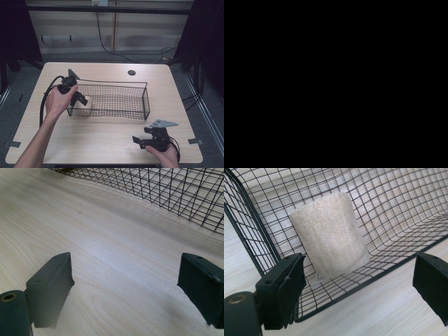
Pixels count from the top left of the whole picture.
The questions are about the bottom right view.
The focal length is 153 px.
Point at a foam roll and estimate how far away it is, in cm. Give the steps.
Position in the image: (331, 234)
Edge pixels: (315, 199), (349, 272)
Size in pixels = √((349 − 315)² + (272 − 199)²) = 81 px
Actual size ≈ 7.4 cm
Distance from the camera = focal length × actual size ÷ size in pixels = 153 × 7.4 ÷ 81 = 14.0 cm
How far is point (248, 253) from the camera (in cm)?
10.3
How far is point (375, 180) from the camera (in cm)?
22.4
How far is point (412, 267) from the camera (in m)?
0.239
